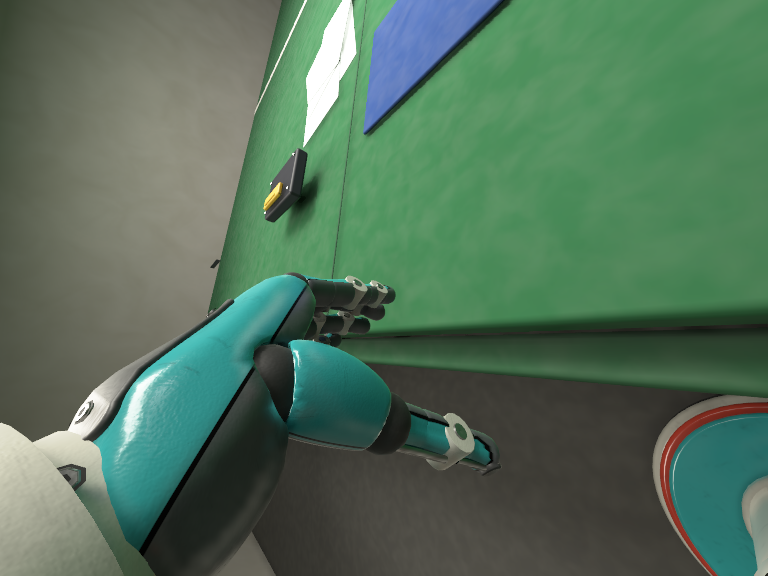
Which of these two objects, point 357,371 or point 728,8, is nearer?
point 357,371

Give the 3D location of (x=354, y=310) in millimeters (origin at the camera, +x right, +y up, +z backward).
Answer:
(-15, -11, -136)

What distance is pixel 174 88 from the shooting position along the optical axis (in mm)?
2821

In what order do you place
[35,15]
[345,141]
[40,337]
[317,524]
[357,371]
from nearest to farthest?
[357,371]
[345,141]
[317,524]
[40,337]
[35,15]

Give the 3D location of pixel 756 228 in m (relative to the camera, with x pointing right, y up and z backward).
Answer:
(0.236, 0.038, -0.174)

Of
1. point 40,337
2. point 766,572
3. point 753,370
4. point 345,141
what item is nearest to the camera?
point 753,370

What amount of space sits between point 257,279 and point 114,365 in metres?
2.129

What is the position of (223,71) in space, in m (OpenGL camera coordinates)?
(-1.854, 2.501, -3.170)

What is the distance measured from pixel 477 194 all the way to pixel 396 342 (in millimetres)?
273

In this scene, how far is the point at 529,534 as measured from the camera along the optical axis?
82.6 centimetres

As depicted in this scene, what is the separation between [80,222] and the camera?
2236 mm

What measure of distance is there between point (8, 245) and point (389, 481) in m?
3.078

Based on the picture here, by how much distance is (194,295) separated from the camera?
2.658 meters

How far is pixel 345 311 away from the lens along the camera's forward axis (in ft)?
0.440

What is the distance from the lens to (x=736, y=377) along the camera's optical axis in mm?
201

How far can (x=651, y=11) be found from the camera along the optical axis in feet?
0.805

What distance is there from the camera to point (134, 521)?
32 mm

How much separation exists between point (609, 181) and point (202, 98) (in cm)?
400.7

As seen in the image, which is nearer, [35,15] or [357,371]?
[357,371]

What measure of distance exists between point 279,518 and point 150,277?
2.270 metres

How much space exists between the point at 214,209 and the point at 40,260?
1305 mm

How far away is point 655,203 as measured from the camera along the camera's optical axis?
0.215 m

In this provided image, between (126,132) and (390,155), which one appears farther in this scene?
(126,132)
